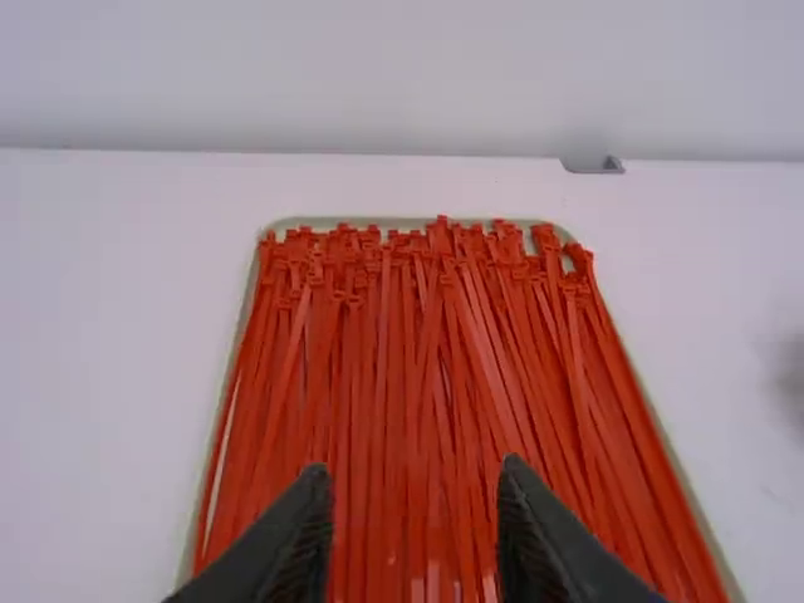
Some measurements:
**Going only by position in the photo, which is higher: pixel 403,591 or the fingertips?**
the fingertips

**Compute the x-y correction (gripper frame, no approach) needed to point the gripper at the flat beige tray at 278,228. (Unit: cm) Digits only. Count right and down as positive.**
-11.2, 4.8

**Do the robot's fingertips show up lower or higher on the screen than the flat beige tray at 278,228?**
lower

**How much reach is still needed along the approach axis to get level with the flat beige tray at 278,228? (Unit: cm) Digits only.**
32.5

